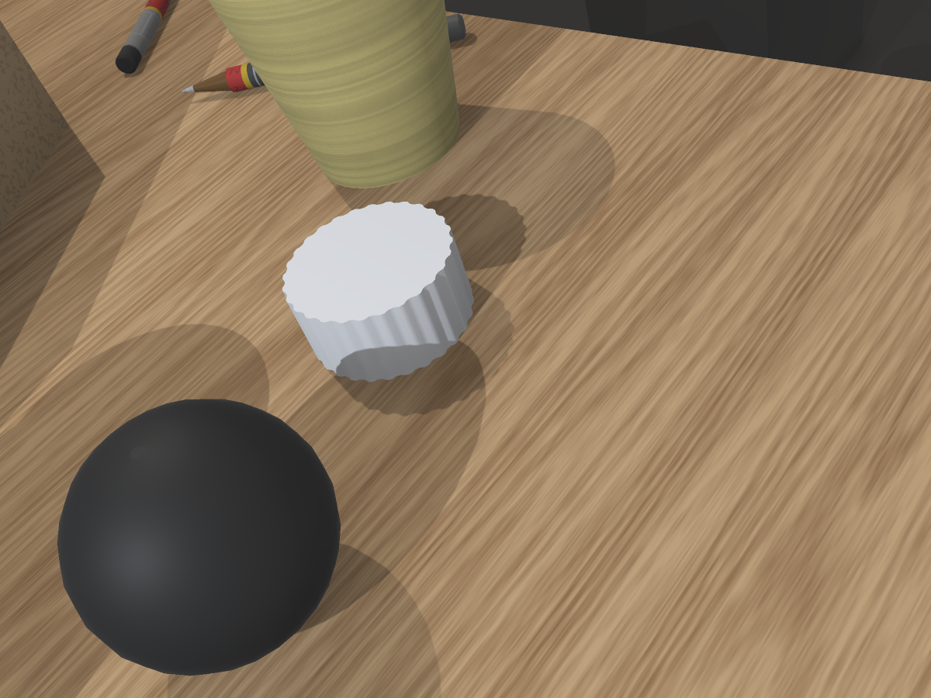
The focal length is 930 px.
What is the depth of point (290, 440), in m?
0.190
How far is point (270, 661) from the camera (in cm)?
20.3
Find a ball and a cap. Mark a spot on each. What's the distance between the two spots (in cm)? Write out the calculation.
Ball: at (199, 537), depth ≈ 16.8 cm
Cap: at (379, 291), depth ≈ 24.3 cm
Offset across the image ≈ 5.6 cm
Depth offset = 24.3 - 16.8 = 7.5 cm
Total distance = sqrt(offset across the image^2 + depth offset^2) = sqrt(5.6^2 + 7.5^2) = 9.4 cm
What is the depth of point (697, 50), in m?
0.327
